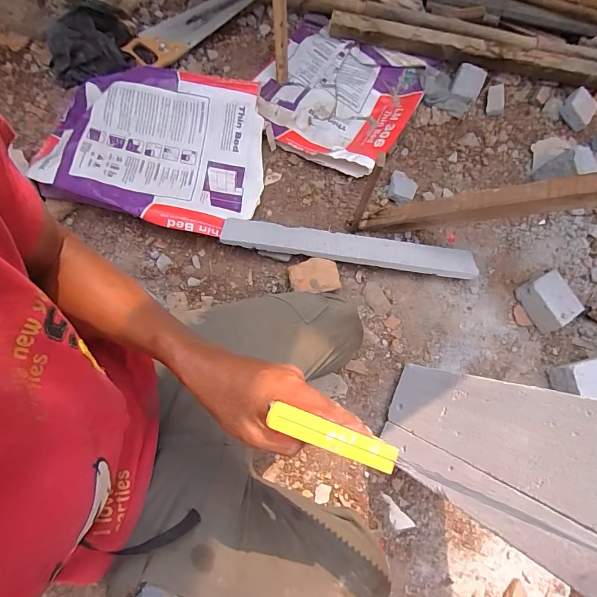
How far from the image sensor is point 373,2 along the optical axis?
100.6cm

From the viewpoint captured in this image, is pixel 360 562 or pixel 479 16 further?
pixel 479 16

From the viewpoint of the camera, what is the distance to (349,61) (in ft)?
3.343

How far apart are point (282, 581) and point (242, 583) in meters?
0.049

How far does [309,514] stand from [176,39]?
3.784 ft

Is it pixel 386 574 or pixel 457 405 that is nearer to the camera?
pixel 386 574

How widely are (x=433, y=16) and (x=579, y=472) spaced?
3.713 feet

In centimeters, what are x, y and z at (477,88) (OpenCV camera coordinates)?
(48.9, -57.4, 101.7)

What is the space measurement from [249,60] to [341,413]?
1.079 m

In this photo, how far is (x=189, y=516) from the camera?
466mm

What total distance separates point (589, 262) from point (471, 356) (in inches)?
15.45

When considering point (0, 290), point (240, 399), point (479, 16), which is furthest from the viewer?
point (479, 16)

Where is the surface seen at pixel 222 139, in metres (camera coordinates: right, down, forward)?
(-0.190, -0.398, 0.934)

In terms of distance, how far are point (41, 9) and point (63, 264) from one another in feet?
3.798

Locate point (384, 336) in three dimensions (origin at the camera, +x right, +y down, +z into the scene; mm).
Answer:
(196, 87, 853)

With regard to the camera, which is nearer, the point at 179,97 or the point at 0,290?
the point at 0,290

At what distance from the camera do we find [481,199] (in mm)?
743

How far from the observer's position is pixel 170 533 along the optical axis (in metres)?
0.446

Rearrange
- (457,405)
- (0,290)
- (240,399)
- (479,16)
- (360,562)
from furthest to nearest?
(479,16) → (457,405) → (360,562) → (240,399) → (0,290)

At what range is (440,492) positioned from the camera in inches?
22.90

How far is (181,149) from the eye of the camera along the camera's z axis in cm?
91.9

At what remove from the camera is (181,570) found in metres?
0.451

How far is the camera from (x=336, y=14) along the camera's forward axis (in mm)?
991
